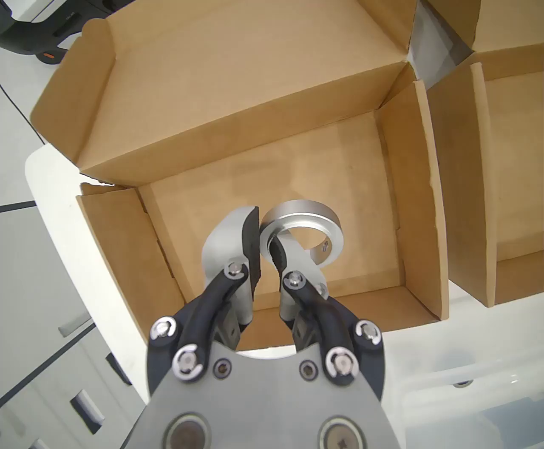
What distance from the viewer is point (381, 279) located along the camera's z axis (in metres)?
0.242

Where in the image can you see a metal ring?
[302, 208]

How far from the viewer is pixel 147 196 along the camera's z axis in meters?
0.258

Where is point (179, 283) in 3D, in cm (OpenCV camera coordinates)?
(-12.1, 7.9, 28.4)

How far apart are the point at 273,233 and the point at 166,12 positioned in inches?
13.78

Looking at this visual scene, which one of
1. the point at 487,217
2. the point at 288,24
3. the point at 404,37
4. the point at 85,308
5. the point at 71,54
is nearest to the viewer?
the point at 404,37

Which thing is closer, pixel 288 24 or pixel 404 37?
pixel 404 37

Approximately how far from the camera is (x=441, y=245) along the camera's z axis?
16.2 cm

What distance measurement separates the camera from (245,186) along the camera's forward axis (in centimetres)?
23.9

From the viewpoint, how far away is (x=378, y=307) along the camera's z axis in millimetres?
221

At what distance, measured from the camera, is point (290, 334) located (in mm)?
223

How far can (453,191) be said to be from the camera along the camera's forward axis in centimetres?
18.4

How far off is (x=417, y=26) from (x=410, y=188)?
163 millimetres

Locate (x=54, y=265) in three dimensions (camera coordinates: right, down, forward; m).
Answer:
(-0.516, 0.092, 0.464)

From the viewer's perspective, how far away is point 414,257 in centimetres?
20.3

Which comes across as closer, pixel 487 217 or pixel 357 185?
pixel 487 217

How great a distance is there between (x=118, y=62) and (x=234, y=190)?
246 millimetres

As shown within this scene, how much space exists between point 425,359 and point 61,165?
22.88 inches
